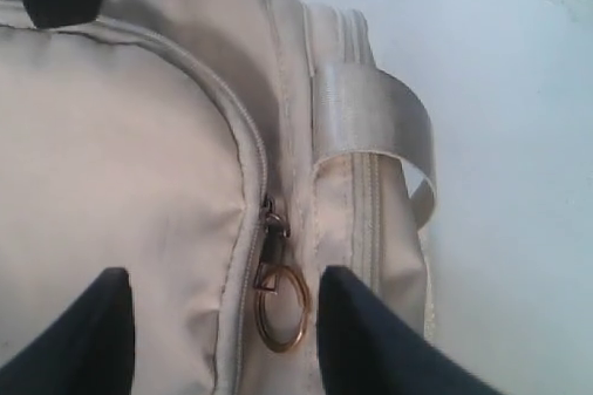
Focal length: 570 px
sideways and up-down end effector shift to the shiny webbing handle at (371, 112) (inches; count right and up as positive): 2.1, 0.6
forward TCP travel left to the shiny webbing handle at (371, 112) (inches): 3.7
